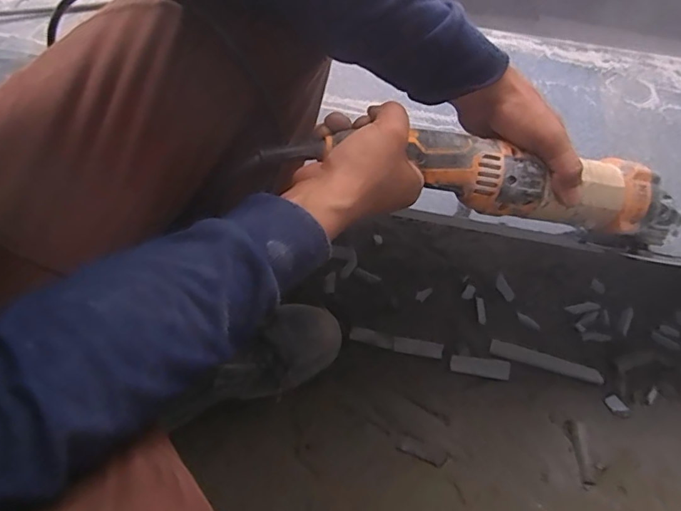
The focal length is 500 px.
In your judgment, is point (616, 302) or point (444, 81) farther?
point (616, 302)

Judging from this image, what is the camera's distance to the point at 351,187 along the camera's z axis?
0.35 metres

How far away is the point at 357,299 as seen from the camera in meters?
0.71

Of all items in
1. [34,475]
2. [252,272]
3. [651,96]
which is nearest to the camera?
[34,475]

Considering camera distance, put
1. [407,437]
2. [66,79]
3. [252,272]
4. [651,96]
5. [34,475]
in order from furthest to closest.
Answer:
[651,96], [407,437], [66,79], [252,272], [34,475]

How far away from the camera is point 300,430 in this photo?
62.3cm

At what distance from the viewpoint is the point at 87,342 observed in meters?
0.24

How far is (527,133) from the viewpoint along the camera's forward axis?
416mm

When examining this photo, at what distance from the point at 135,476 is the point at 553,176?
37.3cm

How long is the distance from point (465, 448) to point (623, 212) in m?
0.33

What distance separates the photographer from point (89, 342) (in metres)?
0.24

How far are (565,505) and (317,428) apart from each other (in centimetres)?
30.3

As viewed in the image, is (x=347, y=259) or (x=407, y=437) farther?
(x=347, y=259)

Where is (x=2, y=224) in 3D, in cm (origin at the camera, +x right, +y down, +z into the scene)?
(-19.9, -1.8, 30.6)

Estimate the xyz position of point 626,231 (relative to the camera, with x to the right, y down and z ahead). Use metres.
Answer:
(0.275, -0.023, 0.462)

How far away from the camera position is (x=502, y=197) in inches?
16.69

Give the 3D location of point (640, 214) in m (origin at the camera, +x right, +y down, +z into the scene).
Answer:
(0.283, -0.039, 0.452)

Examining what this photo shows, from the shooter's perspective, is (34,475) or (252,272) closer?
(34,475)

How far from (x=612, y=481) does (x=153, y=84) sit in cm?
63.4

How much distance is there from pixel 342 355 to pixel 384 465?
0.481 ft

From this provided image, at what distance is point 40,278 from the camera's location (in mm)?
313

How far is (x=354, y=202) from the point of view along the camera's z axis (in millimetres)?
353
